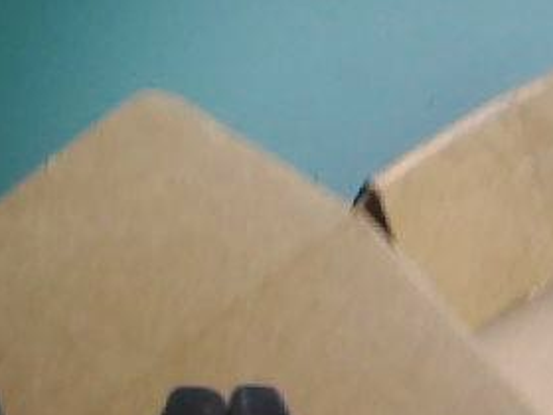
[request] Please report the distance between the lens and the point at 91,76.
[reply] about 518 mm
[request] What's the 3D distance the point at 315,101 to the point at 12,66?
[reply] about 164 mm
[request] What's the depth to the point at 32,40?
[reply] about 522 mm
